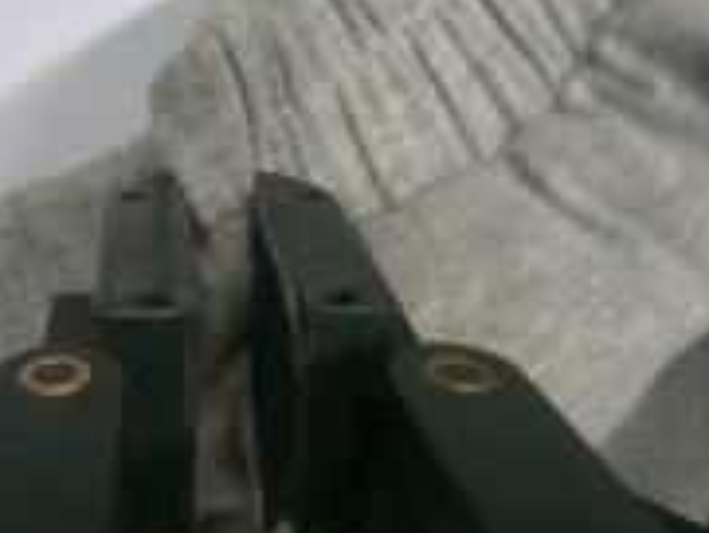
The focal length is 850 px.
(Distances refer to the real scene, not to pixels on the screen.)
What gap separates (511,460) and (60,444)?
0.04 meters

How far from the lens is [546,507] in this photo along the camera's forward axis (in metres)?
0.07

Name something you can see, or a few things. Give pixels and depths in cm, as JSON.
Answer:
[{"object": "waistband", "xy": [436, 48], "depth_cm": 15.7}]

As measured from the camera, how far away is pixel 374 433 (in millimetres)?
86

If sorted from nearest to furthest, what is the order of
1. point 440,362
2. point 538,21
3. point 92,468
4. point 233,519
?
point 92,468 < point 440,362 < point 233,519 < point 538,21

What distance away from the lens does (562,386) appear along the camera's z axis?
149mm

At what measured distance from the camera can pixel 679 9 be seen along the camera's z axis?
18.0 cm

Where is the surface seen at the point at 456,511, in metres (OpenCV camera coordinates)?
(0.007, 0.019, 0.068)

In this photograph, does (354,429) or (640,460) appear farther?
(640,460)

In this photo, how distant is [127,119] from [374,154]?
0.04m

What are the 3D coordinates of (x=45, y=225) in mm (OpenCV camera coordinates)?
(-44, -6, 117)

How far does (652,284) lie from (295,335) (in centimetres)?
9.0

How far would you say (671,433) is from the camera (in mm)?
155

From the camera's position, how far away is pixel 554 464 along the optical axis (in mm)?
71

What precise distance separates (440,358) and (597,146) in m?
0.09

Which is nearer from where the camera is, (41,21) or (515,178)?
(41,21)

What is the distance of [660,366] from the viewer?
159 mm

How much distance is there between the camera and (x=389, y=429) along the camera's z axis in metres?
0.08
